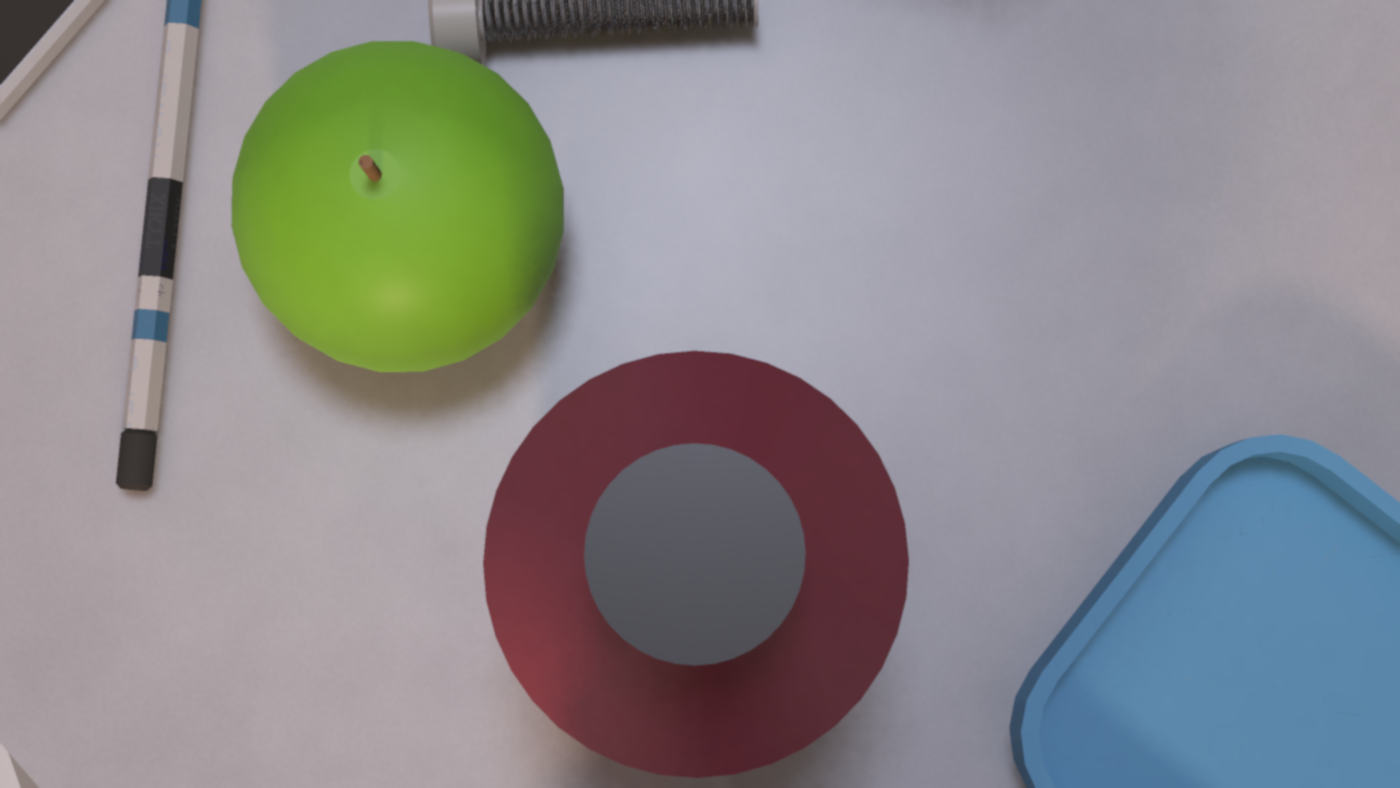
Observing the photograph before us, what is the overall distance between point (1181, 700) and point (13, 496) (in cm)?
24.0

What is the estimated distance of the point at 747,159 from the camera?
42.1 cm

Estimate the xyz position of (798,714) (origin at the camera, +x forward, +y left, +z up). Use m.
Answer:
(0.307, -0.015, -0.048)

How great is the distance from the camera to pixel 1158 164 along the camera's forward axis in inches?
16.56

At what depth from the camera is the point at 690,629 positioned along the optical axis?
0.273 meters

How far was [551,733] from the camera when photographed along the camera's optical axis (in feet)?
1.339

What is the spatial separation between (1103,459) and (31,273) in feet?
0.734

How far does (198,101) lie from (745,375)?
0.543ft

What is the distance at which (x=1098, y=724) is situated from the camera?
40.5 cm

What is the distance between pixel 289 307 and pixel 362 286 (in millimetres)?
18

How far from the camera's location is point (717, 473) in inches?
10.86

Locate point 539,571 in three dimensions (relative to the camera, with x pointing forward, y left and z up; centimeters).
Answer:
(30.3, 2.4, -2.7)

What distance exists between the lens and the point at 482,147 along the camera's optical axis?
1.203 ft

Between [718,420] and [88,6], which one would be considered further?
[88,6]

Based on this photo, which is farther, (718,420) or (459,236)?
(459,236)

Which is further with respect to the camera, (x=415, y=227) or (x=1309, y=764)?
(x=1309, y=764)

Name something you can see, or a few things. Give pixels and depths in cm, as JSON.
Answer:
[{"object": "bottle", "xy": [696, 564], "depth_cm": 27.4}]

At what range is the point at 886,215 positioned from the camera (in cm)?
41.9
